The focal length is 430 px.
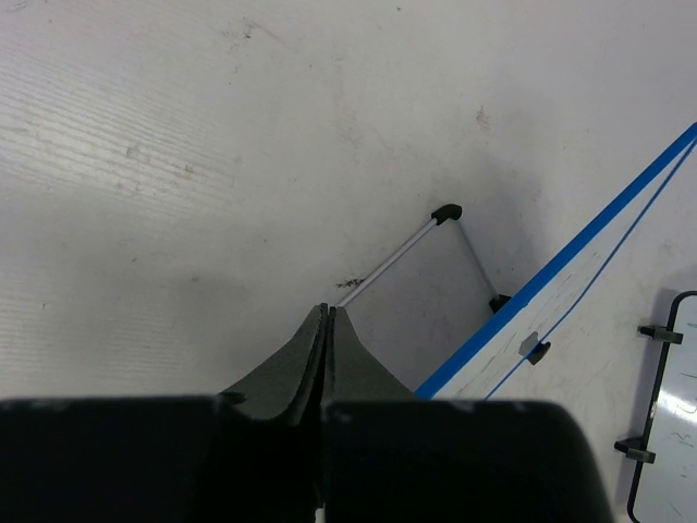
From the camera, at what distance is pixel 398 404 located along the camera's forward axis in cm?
3.3

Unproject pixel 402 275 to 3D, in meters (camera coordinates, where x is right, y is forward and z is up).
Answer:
(0.043, 0.327, -0.007)

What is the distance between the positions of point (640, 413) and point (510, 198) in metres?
0.385

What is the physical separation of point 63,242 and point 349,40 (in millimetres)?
208

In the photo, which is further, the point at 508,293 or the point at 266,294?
the point at 508,293

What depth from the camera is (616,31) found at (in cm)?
40.9

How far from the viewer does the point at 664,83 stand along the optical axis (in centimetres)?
46.2

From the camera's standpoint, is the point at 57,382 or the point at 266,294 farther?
the point at 266,294

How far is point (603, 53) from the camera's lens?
406 millimetres

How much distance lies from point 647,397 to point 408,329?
1.364 feet

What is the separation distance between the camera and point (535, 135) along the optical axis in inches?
14.79

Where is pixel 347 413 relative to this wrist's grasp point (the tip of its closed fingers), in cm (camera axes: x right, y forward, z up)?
(0.5, -11.7, 0.6)

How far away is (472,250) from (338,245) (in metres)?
0.126

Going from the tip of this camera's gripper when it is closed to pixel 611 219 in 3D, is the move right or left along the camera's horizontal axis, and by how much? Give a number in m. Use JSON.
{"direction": "right", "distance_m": 0.133}

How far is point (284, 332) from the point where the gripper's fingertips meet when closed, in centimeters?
14.4

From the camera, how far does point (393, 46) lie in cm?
29.4

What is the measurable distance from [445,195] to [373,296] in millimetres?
99

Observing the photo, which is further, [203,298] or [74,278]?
[203,298]

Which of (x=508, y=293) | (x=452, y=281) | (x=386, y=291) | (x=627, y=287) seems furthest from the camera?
(x=627, y=287)

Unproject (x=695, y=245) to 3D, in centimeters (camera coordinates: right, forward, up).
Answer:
(45.6, 55.2, 2.7)

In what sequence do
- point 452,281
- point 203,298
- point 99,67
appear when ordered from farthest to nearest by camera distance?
point 452,281 > point 203,298 > point 99,67

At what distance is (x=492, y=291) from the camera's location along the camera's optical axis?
1.228 feet

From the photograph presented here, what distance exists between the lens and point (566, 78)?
1.264ft

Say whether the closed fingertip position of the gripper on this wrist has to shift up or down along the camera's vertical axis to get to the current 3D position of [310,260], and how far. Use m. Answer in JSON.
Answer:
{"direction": "up", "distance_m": 0.021}

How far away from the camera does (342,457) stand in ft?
0.099

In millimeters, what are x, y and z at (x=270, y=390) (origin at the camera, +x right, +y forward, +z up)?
(-14, 77, -22)

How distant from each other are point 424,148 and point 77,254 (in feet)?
0.773
